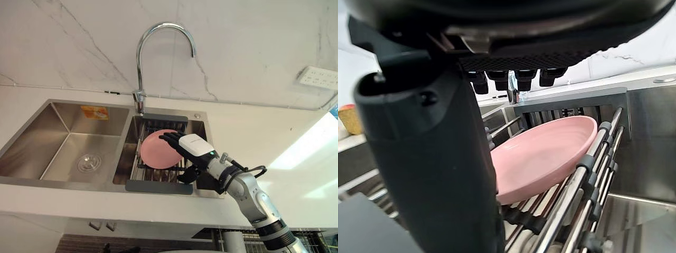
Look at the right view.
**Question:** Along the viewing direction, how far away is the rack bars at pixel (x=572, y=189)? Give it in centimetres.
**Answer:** I'd estimate 13.4 centimetres.

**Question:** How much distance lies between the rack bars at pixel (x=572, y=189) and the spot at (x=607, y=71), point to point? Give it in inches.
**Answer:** Looks like 14.4 inches.

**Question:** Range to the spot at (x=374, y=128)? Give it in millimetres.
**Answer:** The depth is 45 millimetres.

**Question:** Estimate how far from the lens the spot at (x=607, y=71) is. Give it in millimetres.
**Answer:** Roughly 404 millimetres from the viewpoint.

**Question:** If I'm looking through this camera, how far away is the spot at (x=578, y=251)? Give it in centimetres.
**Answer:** It's about 13.1 centimetres away.

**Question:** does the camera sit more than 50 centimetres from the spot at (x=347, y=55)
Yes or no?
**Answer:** Yes

